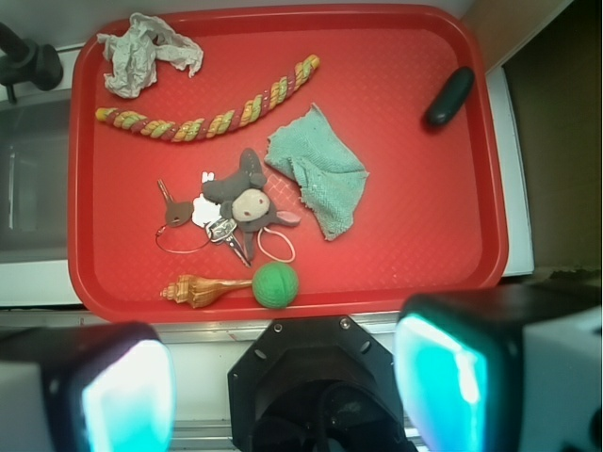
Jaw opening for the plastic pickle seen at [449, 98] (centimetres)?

2.7 cm

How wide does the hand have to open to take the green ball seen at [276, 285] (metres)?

0.040 m

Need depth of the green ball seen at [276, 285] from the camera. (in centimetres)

26.8 cm

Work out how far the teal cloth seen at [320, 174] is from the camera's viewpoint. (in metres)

0.291 m

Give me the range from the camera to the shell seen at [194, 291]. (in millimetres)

277 mm

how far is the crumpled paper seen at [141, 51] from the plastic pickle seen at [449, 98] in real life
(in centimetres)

30.3 cm

